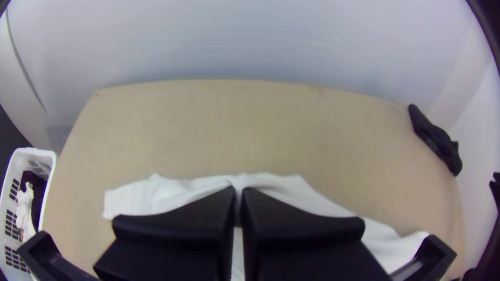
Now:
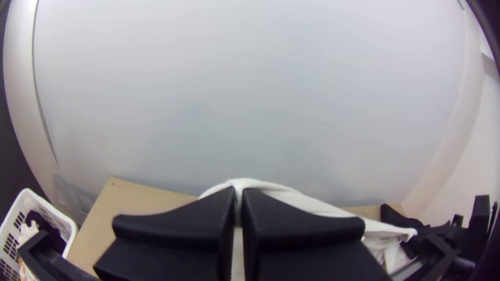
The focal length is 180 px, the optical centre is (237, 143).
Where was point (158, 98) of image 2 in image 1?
out of view
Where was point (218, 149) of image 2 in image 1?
[209, 6]
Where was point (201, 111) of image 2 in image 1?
out of view
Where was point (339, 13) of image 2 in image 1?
out of view
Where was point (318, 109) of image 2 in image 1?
out of view
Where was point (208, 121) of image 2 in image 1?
out of view
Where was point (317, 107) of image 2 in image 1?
out of view
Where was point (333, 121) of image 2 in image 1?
out of view
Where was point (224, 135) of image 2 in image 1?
out of view
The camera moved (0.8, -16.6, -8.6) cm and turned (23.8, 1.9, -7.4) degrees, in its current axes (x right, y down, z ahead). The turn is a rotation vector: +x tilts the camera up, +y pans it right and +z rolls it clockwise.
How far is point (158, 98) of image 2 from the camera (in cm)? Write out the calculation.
Same point in image 1: out of view, so can't triangulate
Depth by eye: about 38.4 cm
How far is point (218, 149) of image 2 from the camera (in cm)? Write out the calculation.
Same point in image 1: (209, 6)
Lens distortion: too large to triangulate
Depth by eye: about 46.7 cm
